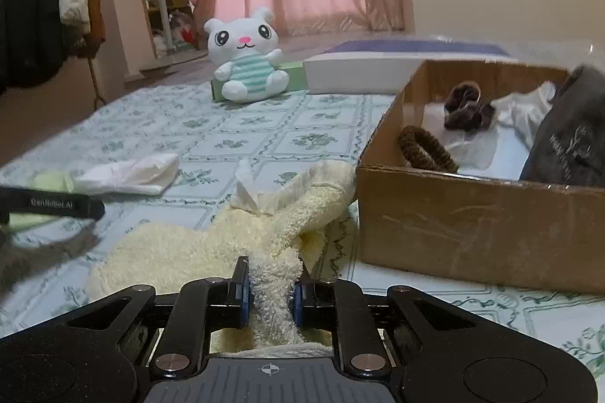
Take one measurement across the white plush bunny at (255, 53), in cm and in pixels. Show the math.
Physical size ≈ 11.0 cm
Endpoints: (216, 64), (278, 48)
Apparent size = √((278 − 216)² + (64 − 48)²) = 64 px
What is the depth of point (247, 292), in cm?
10.2
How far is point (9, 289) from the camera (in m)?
0.202
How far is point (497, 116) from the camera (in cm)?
28.7
